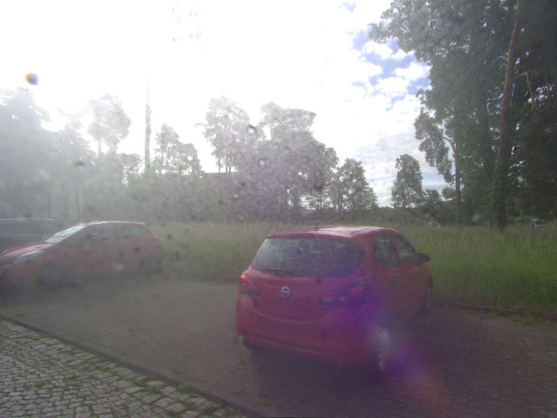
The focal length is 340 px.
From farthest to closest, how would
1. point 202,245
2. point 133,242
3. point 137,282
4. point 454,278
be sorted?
point 202,245
point 133,242
point 137,282
point 454,278

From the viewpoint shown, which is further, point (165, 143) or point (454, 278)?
point (165, 143)

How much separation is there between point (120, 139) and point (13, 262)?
44674 millimetres

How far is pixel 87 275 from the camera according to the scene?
27.9 feet

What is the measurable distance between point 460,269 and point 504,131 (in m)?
17.9

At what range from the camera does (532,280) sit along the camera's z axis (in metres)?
5.91

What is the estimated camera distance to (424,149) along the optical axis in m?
44.4

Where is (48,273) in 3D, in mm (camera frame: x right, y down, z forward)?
(-5121, 1396, 7779)

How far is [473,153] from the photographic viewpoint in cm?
2383

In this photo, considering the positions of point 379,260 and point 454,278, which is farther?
point 454,278

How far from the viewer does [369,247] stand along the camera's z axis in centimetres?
352

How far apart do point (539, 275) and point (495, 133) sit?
66.7ft

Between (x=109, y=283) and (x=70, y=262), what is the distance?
1.00m

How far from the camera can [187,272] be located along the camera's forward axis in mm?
9584

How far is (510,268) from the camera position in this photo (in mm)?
6110

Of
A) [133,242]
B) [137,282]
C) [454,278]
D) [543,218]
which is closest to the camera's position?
[454,278]

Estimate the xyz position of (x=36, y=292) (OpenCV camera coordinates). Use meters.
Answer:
(-5.30, 1.76, 7.65)

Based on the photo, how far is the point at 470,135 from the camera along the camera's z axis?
22.8m

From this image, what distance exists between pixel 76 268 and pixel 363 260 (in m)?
7.56

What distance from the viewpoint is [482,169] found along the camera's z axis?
27835 millimetres

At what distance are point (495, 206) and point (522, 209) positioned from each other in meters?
4.39

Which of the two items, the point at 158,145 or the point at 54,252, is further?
the point at 158,145

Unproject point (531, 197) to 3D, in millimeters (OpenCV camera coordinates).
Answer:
(13178, -580, 17385)
